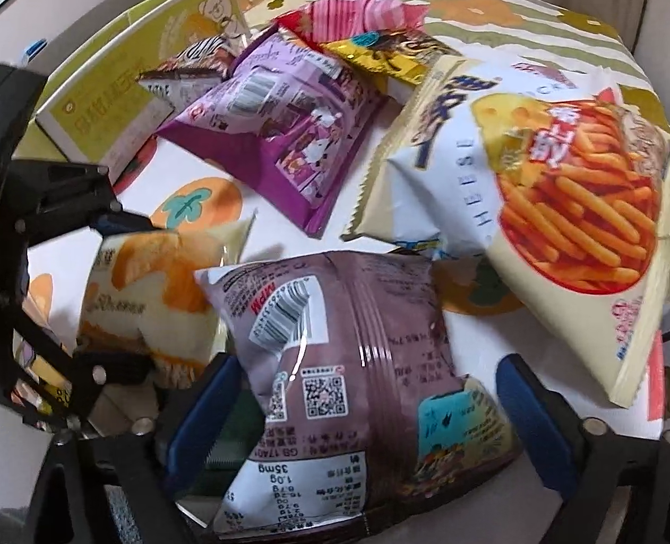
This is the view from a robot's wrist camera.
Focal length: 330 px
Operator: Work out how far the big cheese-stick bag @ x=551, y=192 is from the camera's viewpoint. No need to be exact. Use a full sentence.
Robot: The big cheese-stick bag @ x=551, y=192 appears at a camera distance of 8 centimeters.
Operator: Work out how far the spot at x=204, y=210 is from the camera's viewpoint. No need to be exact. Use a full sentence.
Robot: The spot at x=204, y=210 appears at a camera distance of 21 centimeters.
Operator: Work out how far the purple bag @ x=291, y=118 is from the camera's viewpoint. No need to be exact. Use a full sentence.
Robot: The purple bag @ x=291, y=118 appears at a camera distance of 17 centimeters.
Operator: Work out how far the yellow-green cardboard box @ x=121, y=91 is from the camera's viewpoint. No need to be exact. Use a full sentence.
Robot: The yellow-green cardboard box @ x=121, y=91 appears at a camera distance of 23 centimeters.
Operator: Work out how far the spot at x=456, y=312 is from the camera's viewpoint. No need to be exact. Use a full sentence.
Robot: The spot at x=456, y=312 appears at a camera distance of 14 centimeters.
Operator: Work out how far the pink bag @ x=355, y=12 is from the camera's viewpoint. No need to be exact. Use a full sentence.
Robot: The pink bag @ x=355, y=12 appears at a camera distance of 18 centimeters.
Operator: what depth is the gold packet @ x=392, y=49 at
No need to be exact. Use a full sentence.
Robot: The distance from the camera to the gold packet @ x=392, y=49 is 17 centimeters.
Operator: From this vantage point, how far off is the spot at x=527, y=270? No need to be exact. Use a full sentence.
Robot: From the viewpoint of this photo, the spot at x=527, y=270 is 8 centimeters away.
